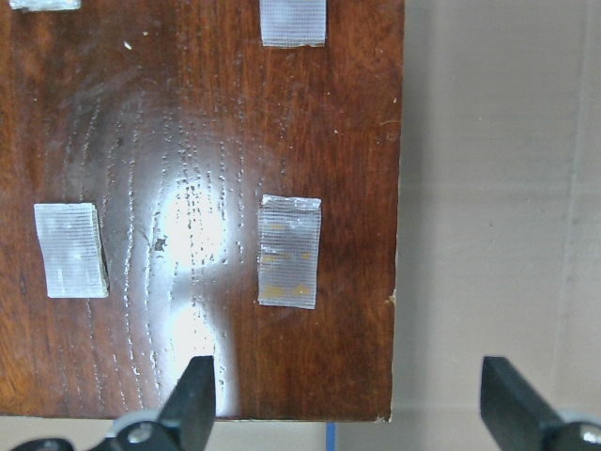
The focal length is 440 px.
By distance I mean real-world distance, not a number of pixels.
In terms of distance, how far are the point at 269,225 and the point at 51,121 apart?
0.123 metres

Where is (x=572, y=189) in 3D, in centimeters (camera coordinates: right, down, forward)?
(25.2, -3.4, 41.8)

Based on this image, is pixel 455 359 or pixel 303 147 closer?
pixel 303 147

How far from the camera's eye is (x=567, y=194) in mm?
419

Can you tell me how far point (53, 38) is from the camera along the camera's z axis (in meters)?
0.217

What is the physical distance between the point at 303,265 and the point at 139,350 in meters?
0.104

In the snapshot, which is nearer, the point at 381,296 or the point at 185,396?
the point at 185,396

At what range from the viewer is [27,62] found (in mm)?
218

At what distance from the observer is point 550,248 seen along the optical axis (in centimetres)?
43.1

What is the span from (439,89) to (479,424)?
1.149ft

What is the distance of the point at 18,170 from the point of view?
0.227m

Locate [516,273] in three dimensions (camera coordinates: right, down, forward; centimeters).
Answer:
(20.6, 4.9, 43.5)

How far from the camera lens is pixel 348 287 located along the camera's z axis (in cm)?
24.0

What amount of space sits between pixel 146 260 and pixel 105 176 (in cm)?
4.9

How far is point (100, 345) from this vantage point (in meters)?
0.245

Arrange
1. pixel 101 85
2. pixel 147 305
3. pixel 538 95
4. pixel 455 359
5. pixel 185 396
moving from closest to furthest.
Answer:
pixel 185 396, pixel 101 85, pixel 147 305, pixel 538 95, pixel 455 359

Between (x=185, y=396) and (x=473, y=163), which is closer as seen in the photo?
(x=185, y=396)

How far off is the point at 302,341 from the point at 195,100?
5.56 inches

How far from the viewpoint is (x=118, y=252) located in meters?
0.236

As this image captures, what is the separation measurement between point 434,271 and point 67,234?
1.074 feet

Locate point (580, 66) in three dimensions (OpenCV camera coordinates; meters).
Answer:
(0.245, -0.142, 0.393)

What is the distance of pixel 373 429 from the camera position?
0.476 m

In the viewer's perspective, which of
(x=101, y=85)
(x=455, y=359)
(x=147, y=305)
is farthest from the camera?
(x=455, y=359)
